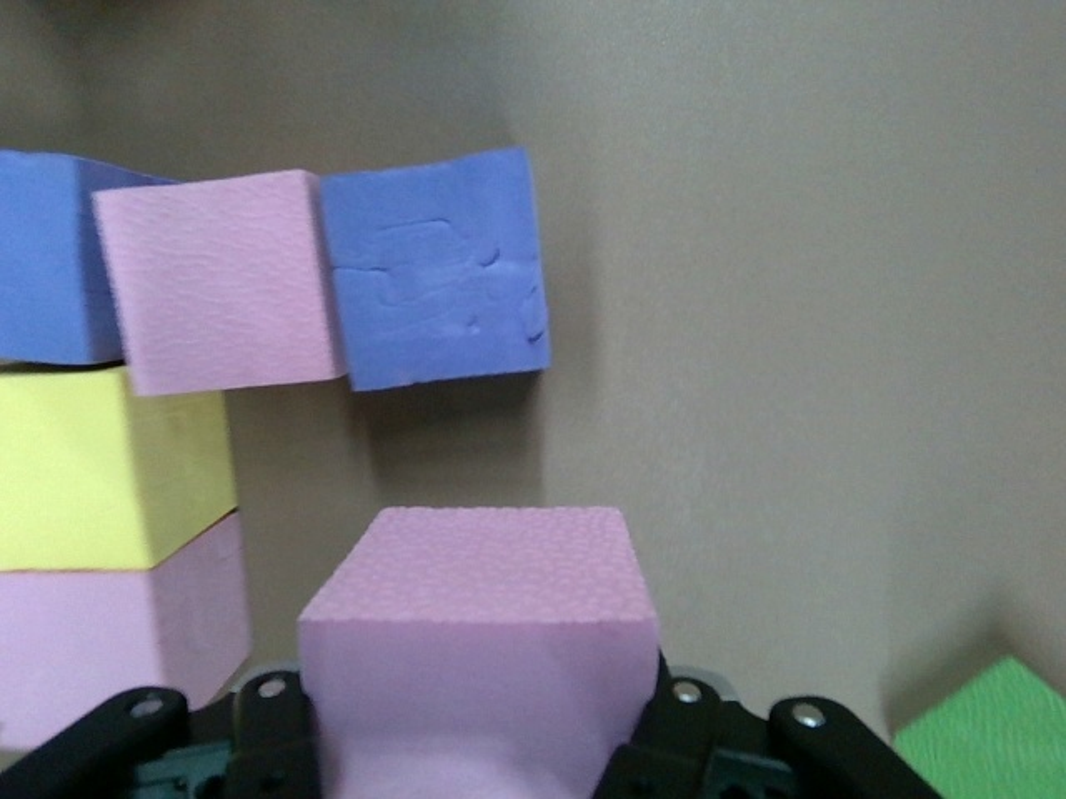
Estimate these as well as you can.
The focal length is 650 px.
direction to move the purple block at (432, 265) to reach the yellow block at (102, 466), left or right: left
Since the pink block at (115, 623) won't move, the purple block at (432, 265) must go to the left in the image to meet it.
